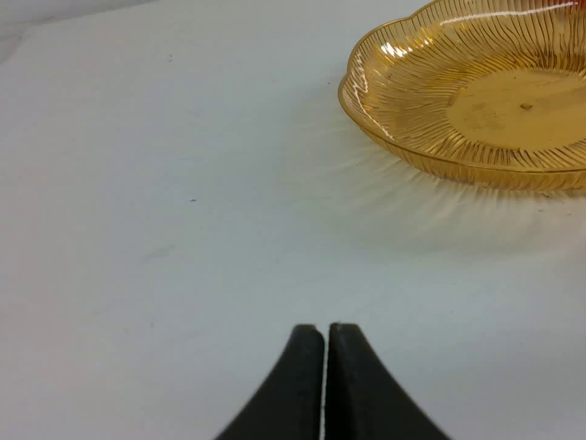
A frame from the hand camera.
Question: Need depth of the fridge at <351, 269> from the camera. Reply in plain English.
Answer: I can't tell, because I don't see any fridge.

